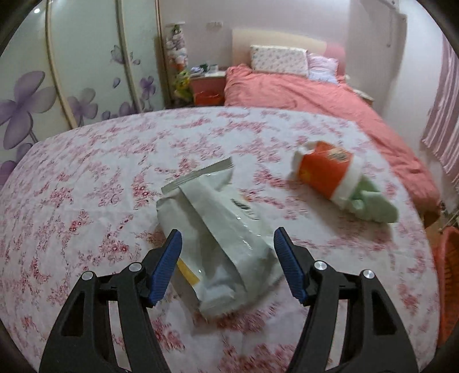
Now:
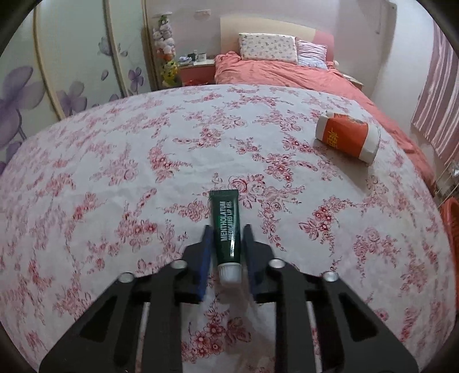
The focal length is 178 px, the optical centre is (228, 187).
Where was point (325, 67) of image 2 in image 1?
[336, 82]
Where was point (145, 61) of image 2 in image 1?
[158, 70]
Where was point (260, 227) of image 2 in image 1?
hidden
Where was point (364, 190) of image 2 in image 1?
[335, 230]
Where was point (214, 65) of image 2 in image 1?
[225, 77]
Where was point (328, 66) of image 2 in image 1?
[339, 81]
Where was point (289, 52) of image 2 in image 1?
[300, 66]
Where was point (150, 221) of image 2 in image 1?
[124, 243]
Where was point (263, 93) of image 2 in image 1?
[253, 117]
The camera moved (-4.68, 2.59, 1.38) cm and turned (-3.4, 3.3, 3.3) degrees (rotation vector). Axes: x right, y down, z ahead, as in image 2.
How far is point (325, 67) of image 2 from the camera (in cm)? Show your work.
Same point in image 1: (336, 82)
Lens distortion: too large to triangulate
Depth by eye ≈ 154.8 cm
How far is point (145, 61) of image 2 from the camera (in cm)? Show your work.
Same point in image 1: (158, 70)
Lens distortion: too large to triangulate
Depth by eye ≈ 155.6 cm
